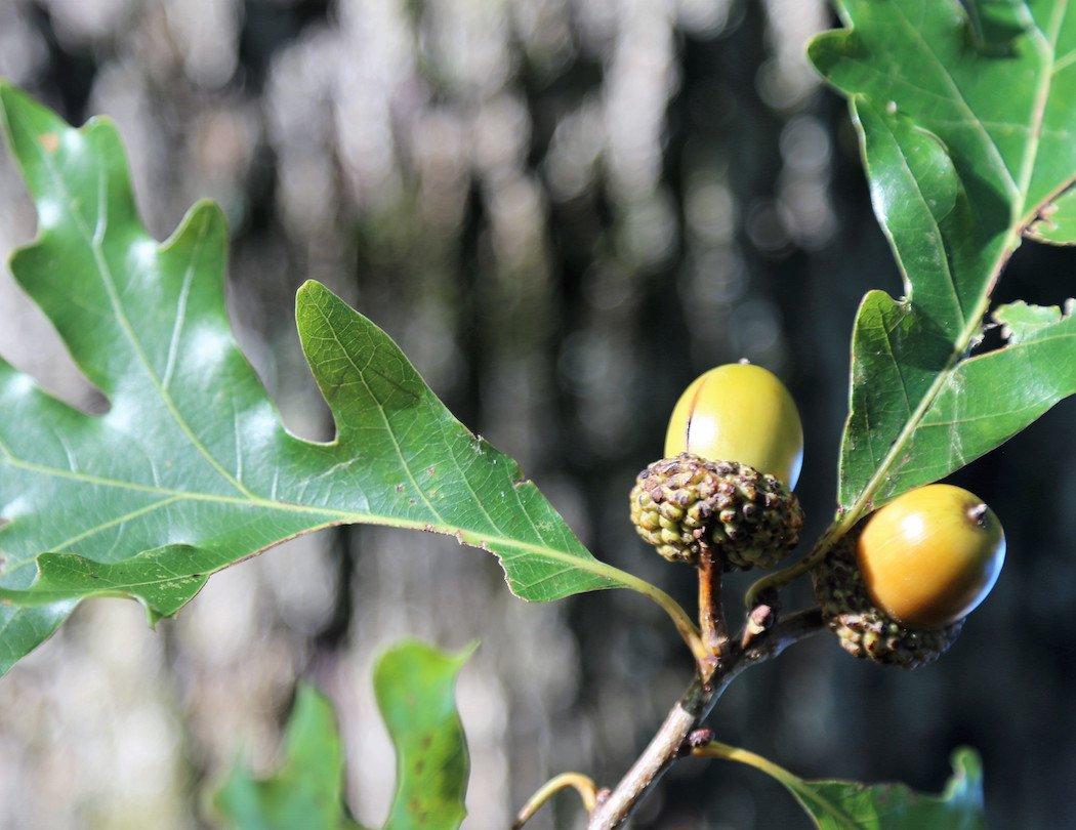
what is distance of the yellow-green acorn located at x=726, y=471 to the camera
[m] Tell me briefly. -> Approximately 0.173 meters.
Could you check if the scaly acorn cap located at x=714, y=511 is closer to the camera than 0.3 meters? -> Yes
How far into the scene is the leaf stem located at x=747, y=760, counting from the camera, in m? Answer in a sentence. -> I'd estimate 0.178 meters.
